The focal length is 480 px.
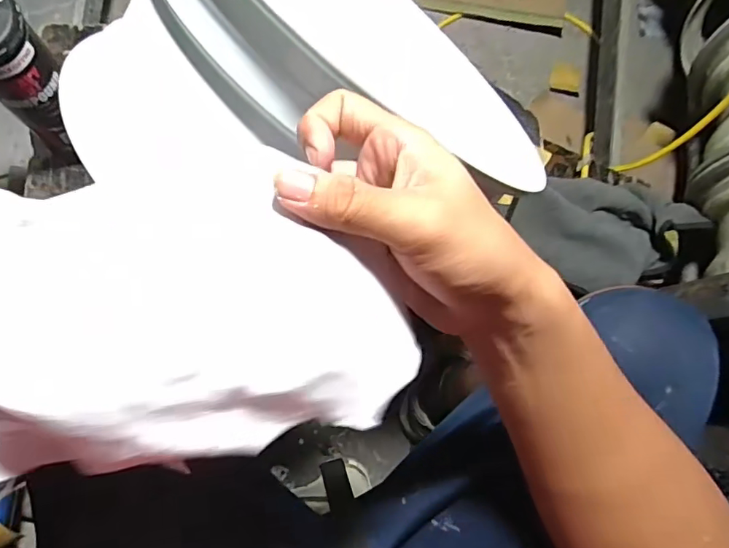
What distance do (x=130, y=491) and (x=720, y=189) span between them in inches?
29.42

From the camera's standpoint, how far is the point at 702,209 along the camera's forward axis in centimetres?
70.4

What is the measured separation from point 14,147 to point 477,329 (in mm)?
935

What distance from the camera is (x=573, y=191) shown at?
694 mm

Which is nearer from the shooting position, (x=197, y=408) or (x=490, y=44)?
(x=197, y=408)

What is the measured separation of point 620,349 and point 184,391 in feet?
0.900

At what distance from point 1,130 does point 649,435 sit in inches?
40.45

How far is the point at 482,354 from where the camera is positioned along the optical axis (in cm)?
26.1

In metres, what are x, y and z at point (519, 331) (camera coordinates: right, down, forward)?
(0.074, 0.029, 0.243)

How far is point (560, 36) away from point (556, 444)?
99.5cm

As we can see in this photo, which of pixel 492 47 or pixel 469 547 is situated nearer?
pixel 469 547

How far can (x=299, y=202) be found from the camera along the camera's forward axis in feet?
0.675

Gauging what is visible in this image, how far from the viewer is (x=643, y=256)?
71.3 centimetres

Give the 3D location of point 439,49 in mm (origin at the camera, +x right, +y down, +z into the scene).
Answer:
(83, -257, 592)

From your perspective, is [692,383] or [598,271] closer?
[692,383]

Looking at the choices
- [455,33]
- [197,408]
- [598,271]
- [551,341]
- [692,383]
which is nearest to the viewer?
[197,408]

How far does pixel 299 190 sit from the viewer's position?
20.5cm

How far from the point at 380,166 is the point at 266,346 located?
10.0 cm

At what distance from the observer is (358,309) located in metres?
0.224

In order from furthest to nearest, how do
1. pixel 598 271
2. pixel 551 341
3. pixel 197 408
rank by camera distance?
pixel 598 271 → pixel 551 341 → pixel 197 408

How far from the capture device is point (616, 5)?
864 mm

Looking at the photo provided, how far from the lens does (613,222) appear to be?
0.721m

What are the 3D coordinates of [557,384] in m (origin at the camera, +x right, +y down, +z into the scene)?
(0.095, 0.056, 0.250)
